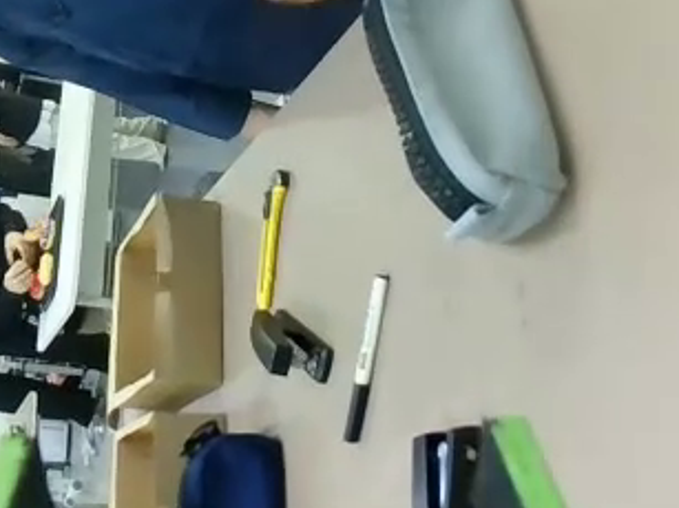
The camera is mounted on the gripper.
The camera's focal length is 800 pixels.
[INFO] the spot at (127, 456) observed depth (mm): 985
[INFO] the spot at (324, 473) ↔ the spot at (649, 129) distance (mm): 415
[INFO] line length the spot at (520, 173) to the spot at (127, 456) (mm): 734
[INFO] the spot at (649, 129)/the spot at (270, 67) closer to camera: spot at (649, 129)
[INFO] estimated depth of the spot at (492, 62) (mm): 476
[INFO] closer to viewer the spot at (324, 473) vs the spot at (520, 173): spot at (520, 173)
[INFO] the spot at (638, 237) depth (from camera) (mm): 407
